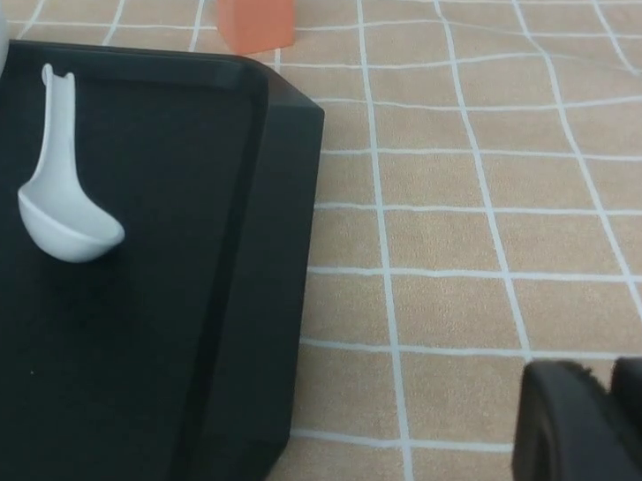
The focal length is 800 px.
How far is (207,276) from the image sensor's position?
298 mm

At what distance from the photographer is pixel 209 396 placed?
0.787 ft

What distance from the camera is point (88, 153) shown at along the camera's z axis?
34.6 centimetres

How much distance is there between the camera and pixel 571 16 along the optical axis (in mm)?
449

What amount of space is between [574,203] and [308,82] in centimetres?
13.8

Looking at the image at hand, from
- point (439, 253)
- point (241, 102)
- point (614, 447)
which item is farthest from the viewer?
point (241, 102)

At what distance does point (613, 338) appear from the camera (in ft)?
0.951

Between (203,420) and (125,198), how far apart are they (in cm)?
12.4

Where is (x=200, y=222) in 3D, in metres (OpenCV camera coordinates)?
(-0.049, -0.007, 0.318)

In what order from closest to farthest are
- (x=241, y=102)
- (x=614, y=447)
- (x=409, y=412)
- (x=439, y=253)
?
(x=614, y=447) < (x=409, y=412) < (x=439, y=253) < (x=241, y=102)

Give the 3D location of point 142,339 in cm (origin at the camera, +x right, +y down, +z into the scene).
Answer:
(-6.2, 3.5, 27.6)

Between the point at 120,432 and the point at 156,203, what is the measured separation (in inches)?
4.20

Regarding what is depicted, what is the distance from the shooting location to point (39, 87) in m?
0.378

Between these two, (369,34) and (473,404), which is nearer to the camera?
(473,404)

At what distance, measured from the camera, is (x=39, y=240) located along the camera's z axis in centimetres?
29.2

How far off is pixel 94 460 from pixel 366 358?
0.096 metres

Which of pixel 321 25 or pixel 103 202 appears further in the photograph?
pixel 321 25

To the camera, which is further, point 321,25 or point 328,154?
point 321,25

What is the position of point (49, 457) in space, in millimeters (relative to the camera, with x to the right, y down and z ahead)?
(-83, 67, 243)

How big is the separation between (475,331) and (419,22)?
21.1 cm

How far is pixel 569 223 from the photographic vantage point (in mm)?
330

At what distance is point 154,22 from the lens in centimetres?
42.8

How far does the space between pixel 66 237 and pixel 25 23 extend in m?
0.191
